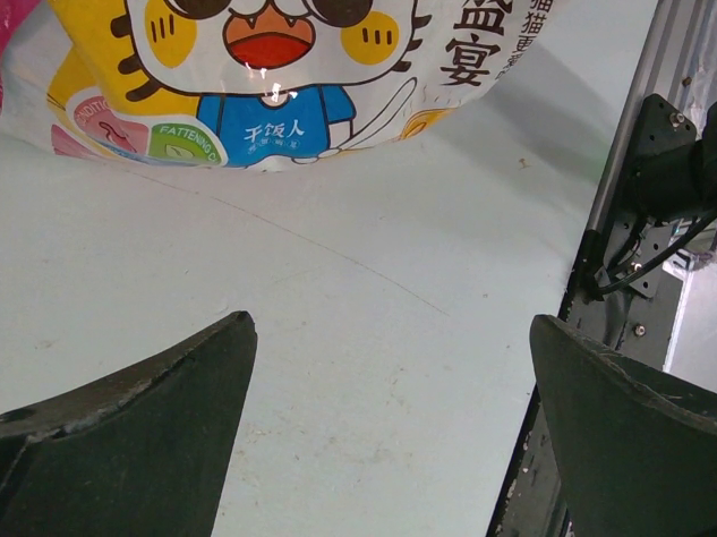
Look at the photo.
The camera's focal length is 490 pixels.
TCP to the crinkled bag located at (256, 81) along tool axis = 10 cm
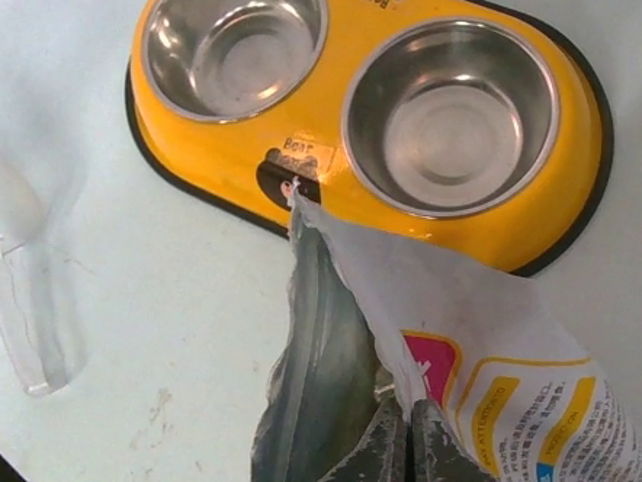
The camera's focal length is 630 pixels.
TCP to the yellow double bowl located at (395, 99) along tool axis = 32 cm
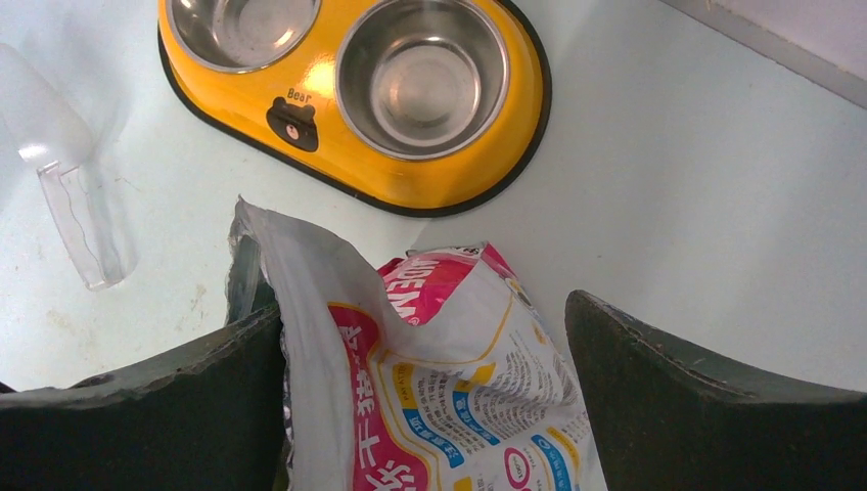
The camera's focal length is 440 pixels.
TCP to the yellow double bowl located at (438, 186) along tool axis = 19 cm
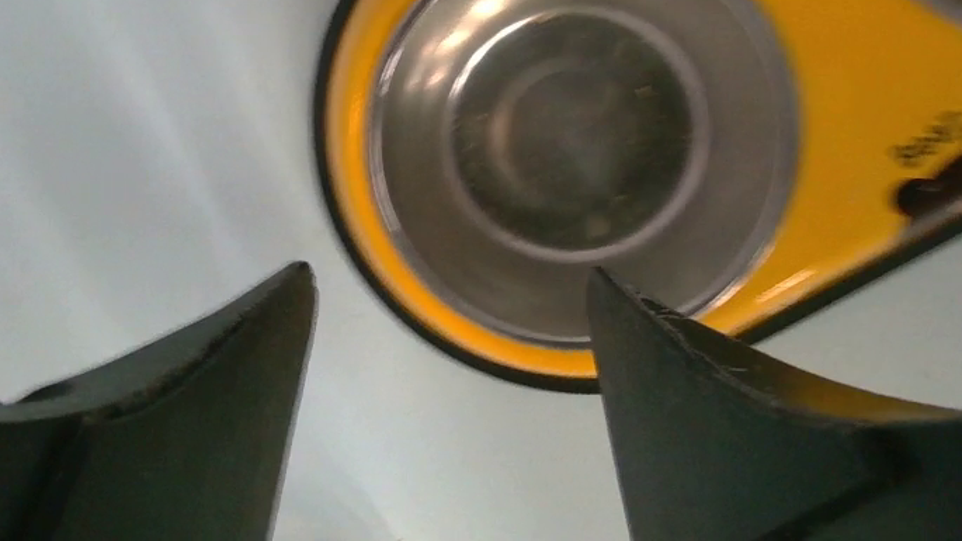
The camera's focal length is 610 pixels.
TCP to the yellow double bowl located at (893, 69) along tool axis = 6 cm
